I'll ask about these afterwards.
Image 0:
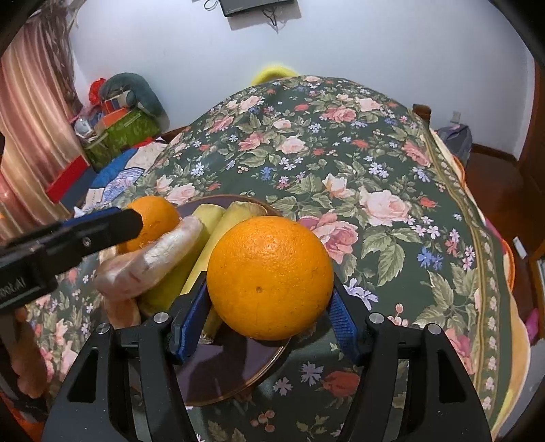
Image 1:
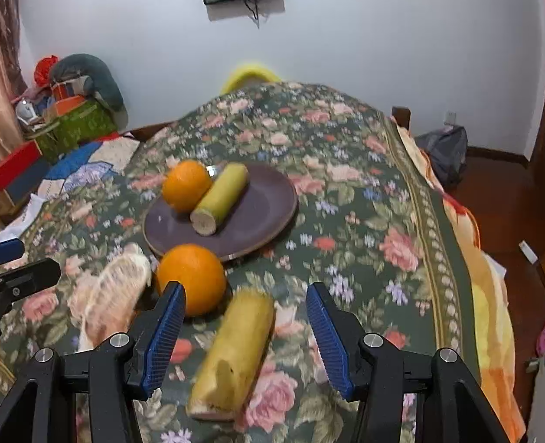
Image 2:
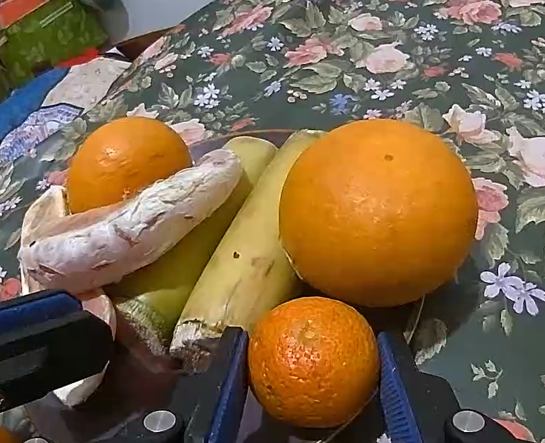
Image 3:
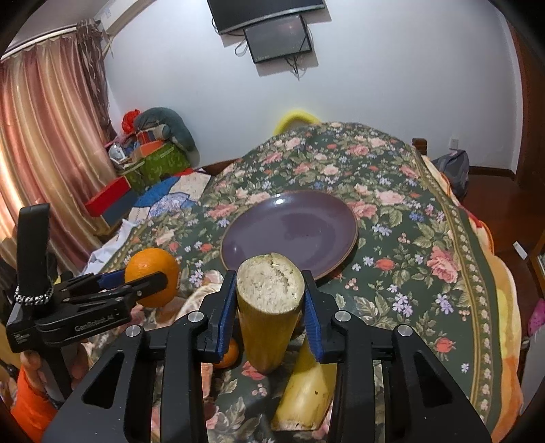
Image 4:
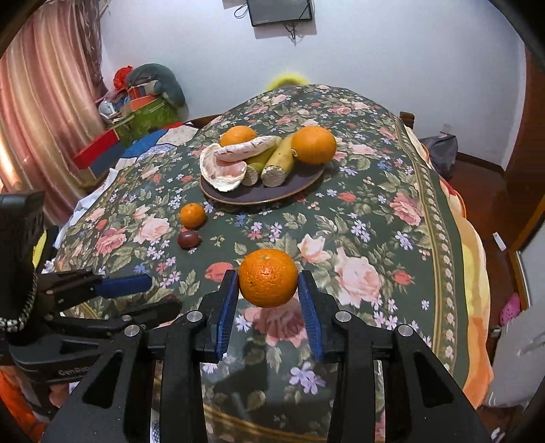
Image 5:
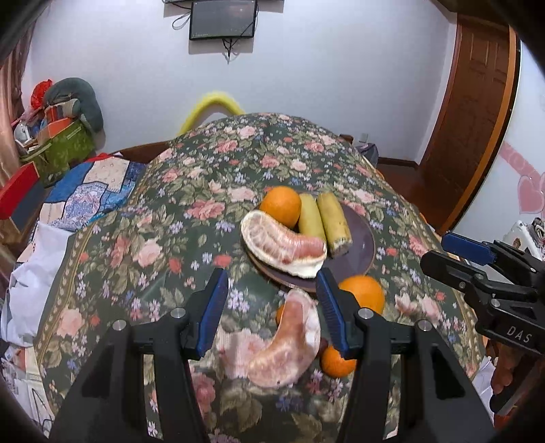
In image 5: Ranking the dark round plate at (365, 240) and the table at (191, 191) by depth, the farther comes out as the table.
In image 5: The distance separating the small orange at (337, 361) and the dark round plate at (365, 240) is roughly 19 cm.
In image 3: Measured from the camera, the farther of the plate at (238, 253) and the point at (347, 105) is the point at (347, 105).
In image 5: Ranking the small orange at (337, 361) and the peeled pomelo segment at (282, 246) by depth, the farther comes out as the peeled pomelo segment.
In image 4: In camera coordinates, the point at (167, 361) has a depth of 5 cm.
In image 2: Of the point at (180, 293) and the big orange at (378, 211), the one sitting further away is the point at (180, 293).
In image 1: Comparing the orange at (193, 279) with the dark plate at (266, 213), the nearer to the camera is the orange.
